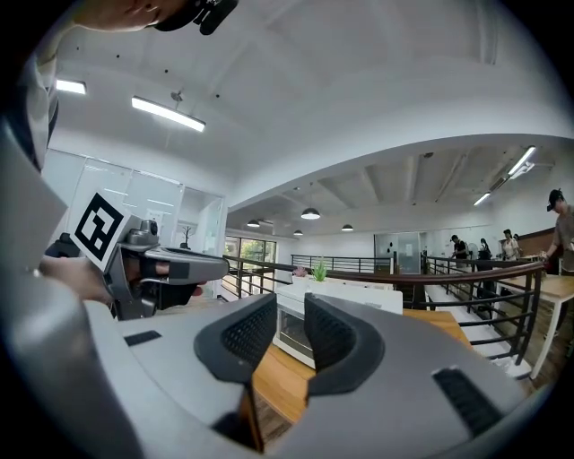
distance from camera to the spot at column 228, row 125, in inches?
Roughly 81.6 in.
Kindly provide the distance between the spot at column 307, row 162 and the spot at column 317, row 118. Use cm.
Straight line: 83.8 cm.
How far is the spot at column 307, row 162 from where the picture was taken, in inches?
67.3 in.
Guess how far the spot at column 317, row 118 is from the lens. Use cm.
I'd say 174.2 cm.
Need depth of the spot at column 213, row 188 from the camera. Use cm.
That's 280.5 cm.
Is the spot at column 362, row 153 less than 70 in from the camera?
Yes.
